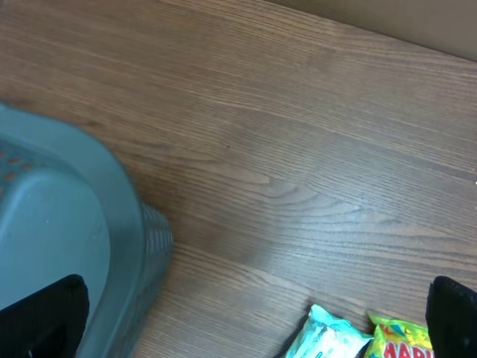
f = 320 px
Looking at the wrist camera feed, what's the up/down separation between the teal packet @ column 327, row 339 and the gripper's pointing line (centimetres)? A rough figure will do. Use a full sentence.
Answer: In the eye-in-hand camera, the up/down gap between the gripper's aim and the teal packet @ column 327, row 339 is 27 centimeters down.
What depth does the camera see the teal packet @ column 327, row 339 at (centimetres)? A rough figure will do. Use a full sentence.
Answer: In this image, the depth of the teal packet @ column 327, row 339 is roughly 39 centimeters.
Where's the teal packet @ column 327, row 339 relative to the claw, left or right? Use a full sentence.
Answer: In this image, the teal packet @ column 327, row 339 sits on the gripper's right.
